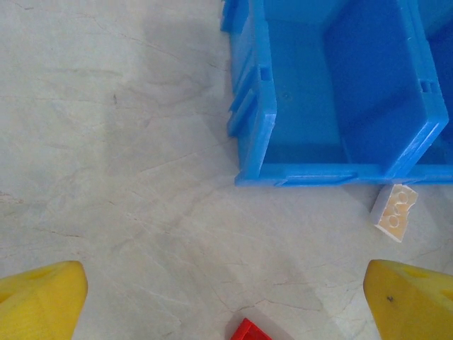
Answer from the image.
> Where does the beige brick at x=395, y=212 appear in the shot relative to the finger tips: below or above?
above
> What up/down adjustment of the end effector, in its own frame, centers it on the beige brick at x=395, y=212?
down: 10.0 cm
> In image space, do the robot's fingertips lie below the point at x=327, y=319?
no
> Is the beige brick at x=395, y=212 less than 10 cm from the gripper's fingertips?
no
